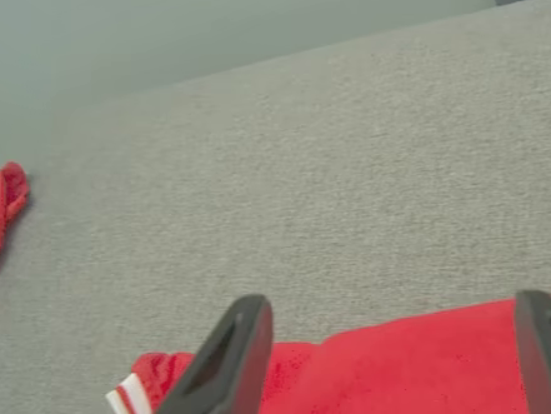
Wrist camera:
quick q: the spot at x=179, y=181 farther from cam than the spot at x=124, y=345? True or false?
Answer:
true
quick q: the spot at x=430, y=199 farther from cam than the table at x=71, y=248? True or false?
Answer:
false
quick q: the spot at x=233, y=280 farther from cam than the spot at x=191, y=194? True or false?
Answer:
false
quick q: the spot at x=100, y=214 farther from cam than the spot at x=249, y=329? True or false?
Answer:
true
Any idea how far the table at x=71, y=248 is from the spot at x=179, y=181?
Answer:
around 0.088 m
